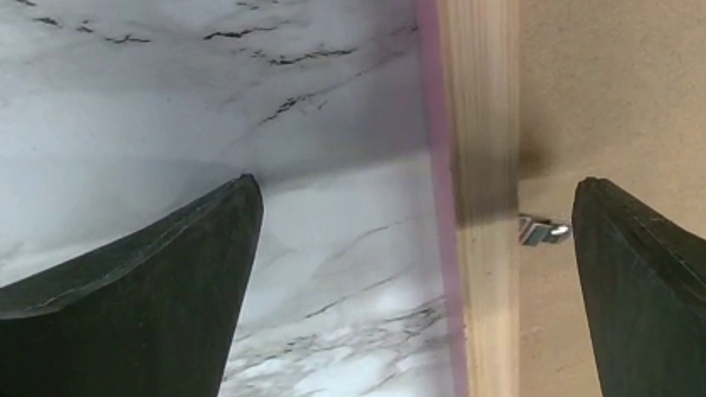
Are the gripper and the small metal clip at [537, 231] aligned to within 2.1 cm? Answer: no
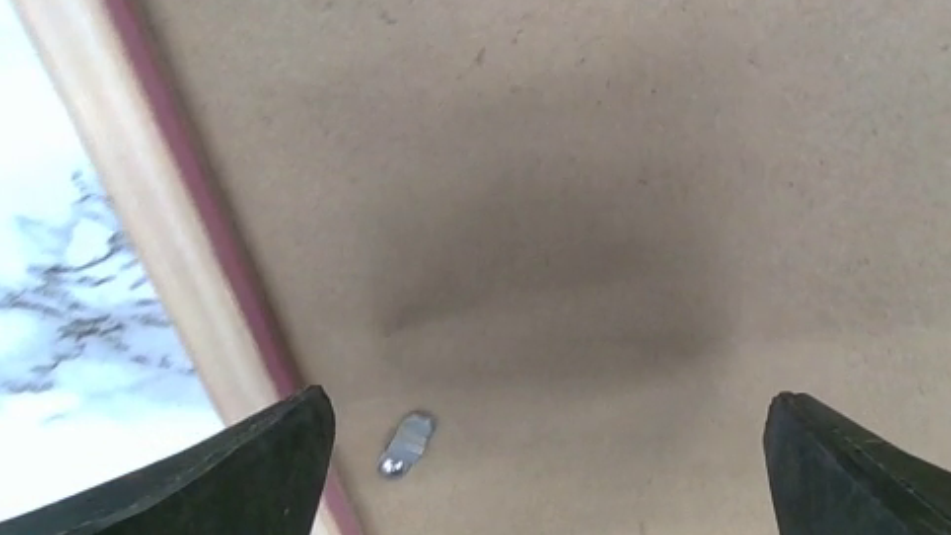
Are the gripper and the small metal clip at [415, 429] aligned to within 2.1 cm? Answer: no
